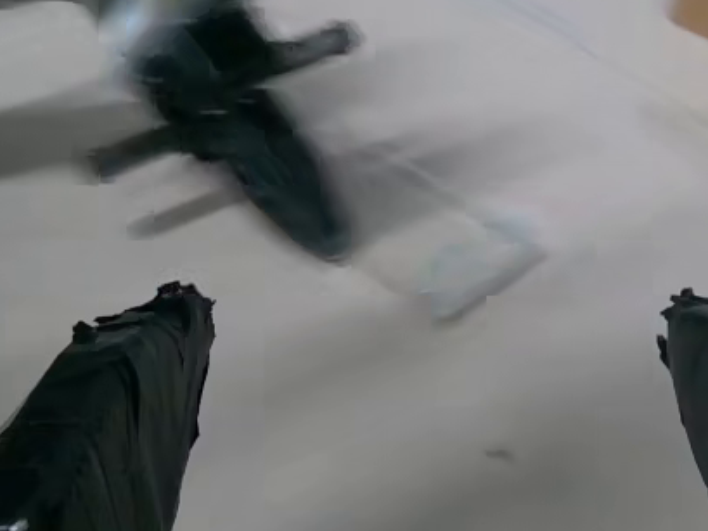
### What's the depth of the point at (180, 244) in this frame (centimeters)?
26.3

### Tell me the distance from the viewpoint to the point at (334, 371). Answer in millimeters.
221

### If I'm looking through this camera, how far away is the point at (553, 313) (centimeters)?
24.1

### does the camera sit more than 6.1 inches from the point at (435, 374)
yes

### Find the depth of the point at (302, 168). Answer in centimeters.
26.3

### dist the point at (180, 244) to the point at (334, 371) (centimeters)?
8.5

